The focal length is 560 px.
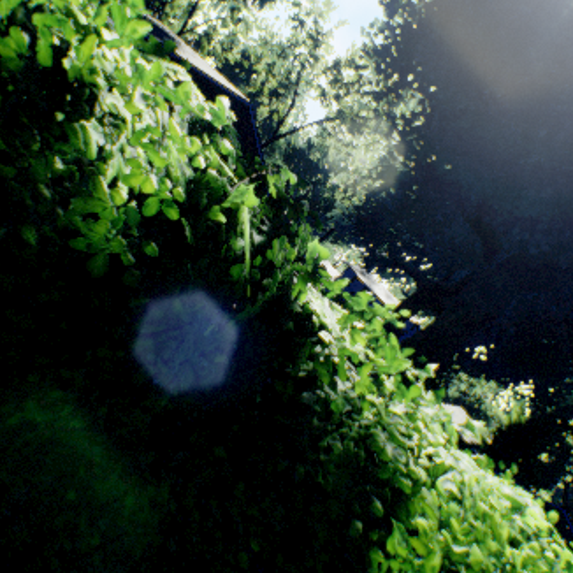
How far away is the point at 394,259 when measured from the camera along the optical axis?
197ft

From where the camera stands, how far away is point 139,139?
4.96ft

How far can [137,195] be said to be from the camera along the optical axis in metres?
1.78

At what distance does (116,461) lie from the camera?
239cm

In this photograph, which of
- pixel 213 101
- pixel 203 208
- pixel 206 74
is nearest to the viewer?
pixel 203 208

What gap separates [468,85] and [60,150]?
18.3m

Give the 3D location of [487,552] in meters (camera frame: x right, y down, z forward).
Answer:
(0.61, 0.80, 1.78)

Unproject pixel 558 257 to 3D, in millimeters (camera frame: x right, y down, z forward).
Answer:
(9372, -1066, 19342)

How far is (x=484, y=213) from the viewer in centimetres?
2410

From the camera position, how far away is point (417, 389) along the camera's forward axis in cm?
225

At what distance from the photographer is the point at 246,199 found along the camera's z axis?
1.91 metres

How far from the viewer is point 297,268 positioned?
95.0 inches

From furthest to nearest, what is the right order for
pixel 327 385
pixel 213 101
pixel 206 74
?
1. pixel 213 101
2. pixel 206 74
3. pixel 327 385

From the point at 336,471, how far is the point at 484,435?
6341 cm

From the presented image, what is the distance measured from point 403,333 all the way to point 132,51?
2976 inches

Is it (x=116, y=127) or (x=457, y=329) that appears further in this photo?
(x=457, y=329)

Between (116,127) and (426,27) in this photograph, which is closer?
(116,127)

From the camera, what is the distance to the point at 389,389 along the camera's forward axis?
2.32 m

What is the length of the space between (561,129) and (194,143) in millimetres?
19858

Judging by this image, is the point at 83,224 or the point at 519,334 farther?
the point at 519,334

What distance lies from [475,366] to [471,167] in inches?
1693

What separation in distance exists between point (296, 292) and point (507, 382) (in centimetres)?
6179

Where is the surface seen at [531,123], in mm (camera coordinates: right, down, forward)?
(8824, -5893, 19720)
